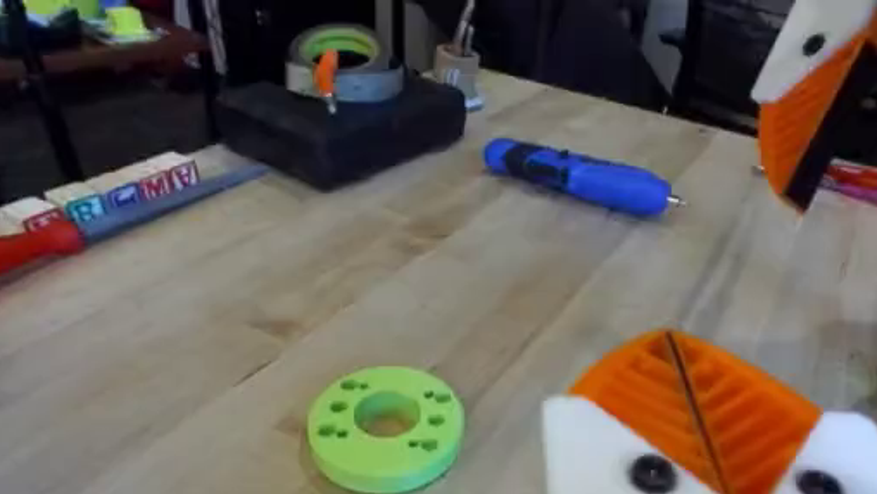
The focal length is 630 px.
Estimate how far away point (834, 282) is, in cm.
58.5
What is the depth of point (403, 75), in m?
0.71
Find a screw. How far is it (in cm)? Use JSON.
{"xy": [651, 468], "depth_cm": 11.2}
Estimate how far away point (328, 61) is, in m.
0.65
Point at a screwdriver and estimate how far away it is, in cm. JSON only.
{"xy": [620, 187], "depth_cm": 63.4}
